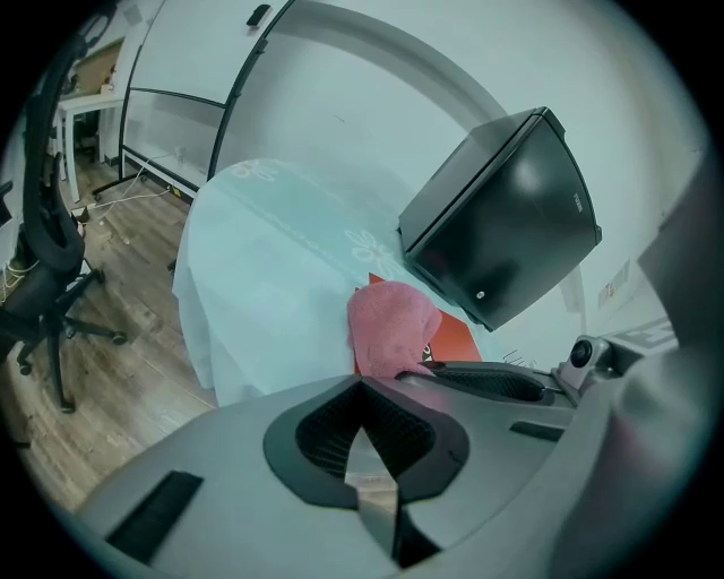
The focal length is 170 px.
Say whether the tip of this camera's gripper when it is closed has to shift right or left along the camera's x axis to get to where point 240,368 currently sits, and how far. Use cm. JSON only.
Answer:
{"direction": "left", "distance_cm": 9.6}

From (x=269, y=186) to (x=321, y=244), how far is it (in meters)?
0.19

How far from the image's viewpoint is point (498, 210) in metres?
0.27

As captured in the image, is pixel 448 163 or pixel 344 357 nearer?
pixel 344 357

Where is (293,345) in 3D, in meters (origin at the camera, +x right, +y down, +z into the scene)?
(-0.059, 0.048, 0.139)

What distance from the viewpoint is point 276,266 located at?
0.599ft

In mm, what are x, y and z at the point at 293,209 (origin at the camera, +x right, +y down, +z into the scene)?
(-123, -147, 282)

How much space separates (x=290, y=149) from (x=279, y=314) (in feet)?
3.19

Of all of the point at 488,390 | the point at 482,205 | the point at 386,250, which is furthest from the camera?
the point at 386,250

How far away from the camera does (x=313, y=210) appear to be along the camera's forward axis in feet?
1.06

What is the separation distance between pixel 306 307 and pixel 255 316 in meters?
0.05

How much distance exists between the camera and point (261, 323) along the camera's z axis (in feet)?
0.44

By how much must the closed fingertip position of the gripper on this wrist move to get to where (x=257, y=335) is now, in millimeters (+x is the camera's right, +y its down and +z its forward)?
(-93, -16, 15)

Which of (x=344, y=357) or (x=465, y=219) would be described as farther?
(x=465, y=219)

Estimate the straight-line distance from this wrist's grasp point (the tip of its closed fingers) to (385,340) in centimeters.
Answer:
2.3

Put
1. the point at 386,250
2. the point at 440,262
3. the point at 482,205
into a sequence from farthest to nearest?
the point at 386,250 > the point at 440,262 > the point at 482,205

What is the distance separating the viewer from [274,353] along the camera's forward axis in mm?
125

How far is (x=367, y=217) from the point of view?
0.48 metres

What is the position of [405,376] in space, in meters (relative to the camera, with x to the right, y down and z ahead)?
(0.030, 0.059, 0.107)

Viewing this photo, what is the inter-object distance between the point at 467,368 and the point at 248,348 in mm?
159

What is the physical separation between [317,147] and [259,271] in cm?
87.7

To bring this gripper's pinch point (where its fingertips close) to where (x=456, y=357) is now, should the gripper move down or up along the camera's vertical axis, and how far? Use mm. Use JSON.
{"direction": "down", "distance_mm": 42}

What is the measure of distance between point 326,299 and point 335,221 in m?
0.22

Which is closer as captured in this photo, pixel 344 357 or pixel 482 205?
pixel 344 357

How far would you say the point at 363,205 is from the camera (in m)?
0.55

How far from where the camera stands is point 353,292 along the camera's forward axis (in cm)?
23.2

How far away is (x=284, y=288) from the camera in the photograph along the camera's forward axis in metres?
0.17
